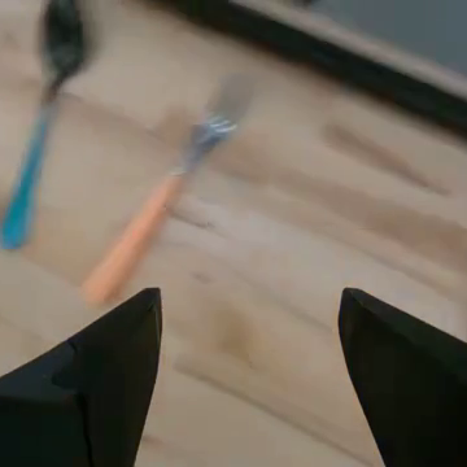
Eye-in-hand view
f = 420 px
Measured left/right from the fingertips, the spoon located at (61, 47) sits 13.0cm to the left.
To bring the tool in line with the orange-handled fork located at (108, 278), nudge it left.
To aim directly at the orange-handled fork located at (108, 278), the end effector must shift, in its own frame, down.
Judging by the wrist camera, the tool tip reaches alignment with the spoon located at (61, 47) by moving up.
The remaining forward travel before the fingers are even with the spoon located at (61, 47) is 26.4cm.
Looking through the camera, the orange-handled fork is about 31.0cm away.
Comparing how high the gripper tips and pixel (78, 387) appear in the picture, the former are higher.
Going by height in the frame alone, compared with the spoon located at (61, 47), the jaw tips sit lower.
